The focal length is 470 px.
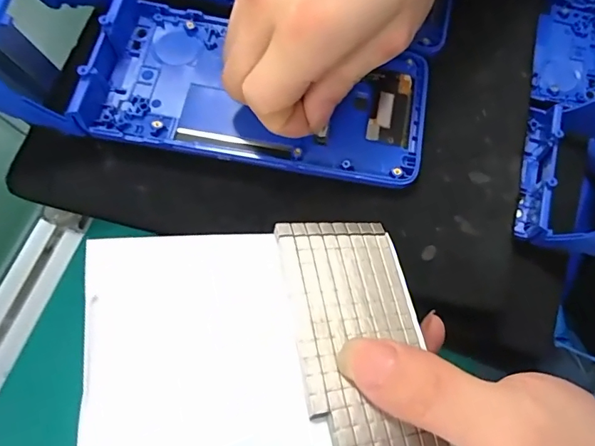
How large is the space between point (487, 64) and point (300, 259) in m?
0.166

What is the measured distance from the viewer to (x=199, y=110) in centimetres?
24.7

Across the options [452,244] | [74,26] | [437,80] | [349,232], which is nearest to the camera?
[349,232]

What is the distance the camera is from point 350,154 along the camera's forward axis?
0.236m

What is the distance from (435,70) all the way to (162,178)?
0.155m

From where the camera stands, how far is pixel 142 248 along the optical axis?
17.8 cm

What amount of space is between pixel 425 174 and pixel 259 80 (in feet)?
0.317

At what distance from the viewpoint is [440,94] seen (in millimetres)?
249

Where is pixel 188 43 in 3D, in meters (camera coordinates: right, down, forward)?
(-0.057, -0.096, 0.257)

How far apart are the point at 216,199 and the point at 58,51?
0.140 meters

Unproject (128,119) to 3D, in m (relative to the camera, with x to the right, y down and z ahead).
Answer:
(-0.081, -0.051, 0.241)

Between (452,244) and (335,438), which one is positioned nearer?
(335,438)

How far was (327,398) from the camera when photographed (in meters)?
0.161

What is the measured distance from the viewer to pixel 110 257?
0.173 m

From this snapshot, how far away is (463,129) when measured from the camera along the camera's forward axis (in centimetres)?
24.5

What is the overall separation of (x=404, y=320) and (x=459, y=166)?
9.6cm

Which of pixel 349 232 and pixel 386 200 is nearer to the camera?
pixel 349 232

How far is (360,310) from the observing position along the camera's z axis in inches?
7.17

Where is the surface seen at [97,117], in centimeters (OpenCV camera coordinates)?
(-9.6, -5.2, 24.3)

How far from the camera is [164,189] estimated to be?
24.0 centimetres

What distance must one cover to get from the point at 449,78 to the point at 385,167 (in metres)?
0.070

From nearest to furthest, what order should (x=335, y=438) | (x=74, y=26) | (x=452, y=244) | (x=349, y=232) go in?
(x=335, y=438), (x=349, y=232), (x=452, y=244), (x=74, y=26)

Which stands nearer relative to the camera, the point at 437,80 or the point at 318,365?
the point at 318,365
